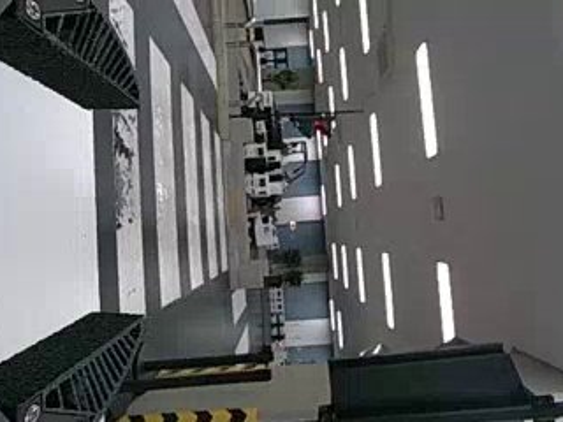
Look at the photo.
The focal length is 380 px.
Give me the direct distance from the point at (539,71) to the point at (504,138). I need it in metres. Leave out the unit.
=> 0.56
How far back from the point at (539,71) is the point at (386,224) along the optical axis in metres? Leave out the unit.
=> 3.89
The point at (212,129) and the point at (386,224): distance in metres? Leave out the unit.
=> 3.18
What is the Euclidean distance between the point at (131,183) and the point at (562,301) in metres? Leave out the unit.
=> 2.87
Judge whether the point at (131,183) lies more than 2 meters away from the camera. Answer yes or no.
=> yes
Guess how far the point at (562,301) is from the lens. I need it in metres. Leave out the unit.
=> 2.32
ok so the point at (212,129) and the point at (504,138), which one is further away from the camera in this shot
=> point at (212,129)
distance from camera to the point at (220,173) in metres? Leave out the unit.
=> 6.34
